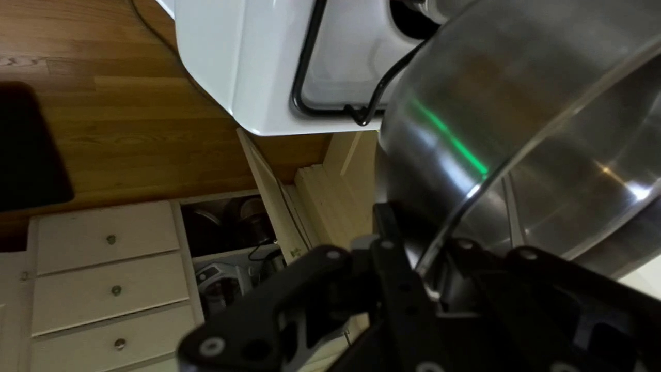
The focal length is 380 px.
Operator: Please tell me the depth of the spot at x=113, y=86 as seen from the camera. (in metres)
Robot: I'd estimate 1.234 m.
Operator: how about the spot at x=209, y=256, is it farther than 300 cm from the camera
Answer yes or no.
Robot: no
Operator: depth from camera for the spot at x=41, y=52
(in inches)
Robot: The depth is 42.3 in.
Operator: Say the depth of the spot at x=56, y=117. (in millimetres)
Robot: Somewhere near 1224 mm.
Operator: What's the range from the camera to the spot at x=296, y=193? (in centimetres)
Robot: 174.1 cm or so.
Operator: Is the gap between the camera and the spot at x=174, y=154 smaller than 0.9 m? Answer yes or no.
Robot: no
